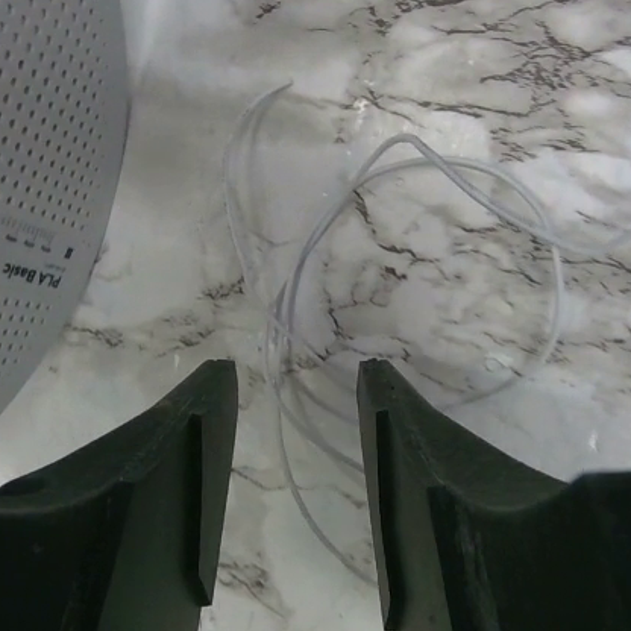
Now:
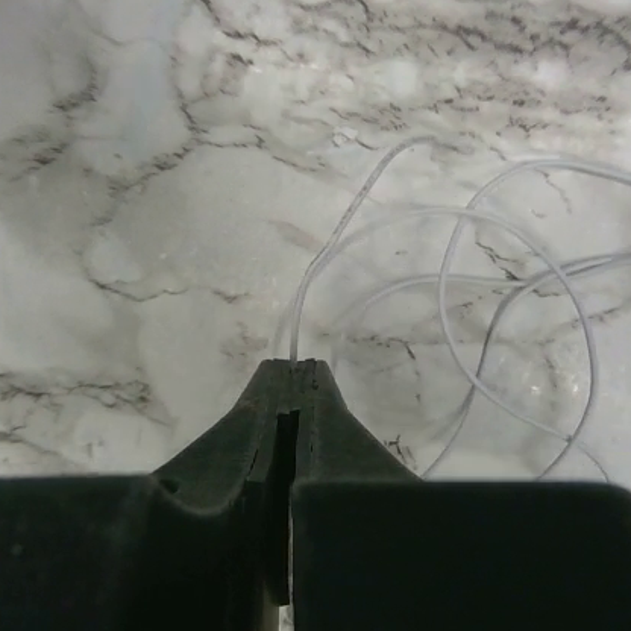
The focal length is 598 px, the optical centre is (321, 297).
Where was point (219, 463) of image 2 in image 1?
on the gripper
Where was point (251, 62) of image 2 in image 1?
[399, 278]
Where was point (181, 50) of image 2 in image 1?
[330, 259]
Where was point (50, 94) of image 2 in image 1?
[202, 281]
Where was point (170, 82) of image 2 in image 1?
[317, 287]
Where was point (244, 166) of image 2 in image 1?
hidden
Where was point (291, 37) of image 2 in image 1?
[444, 258]
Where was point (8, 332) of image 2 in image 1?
hidden
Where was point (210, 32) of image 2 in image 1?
[361, 245]
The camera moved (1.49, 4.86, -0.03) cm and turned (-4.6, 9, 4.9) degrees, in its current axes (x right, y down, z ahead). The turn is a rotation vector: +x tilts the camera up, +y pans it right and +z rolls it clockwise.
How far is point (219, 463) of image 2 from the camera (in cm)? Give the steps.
Match in image 1: it moves with the camera, so can't triangulate
Depth ≈ 8.3 cm
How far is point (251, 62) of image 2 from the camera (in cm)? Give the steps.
Match in image 1: (399, 278)
Lens distortion: small
Without the rotation = (399, 278) rotated by (4.6, -9, -4.9) degrees = (301, 227)
Shift in y = 227 − 62 = 165 px
Pixels from centre = 227 − 297 = -70 px
Depth = (focal length × move down − pixels from centre × move ahead) ÷ shift = (598 × 4.86 − (-70) × (-0.03)) ÷ 165 = (2906.28 − 2.1) ÷ 165 = 2904.18 ÷ 165 = 17.6 cm
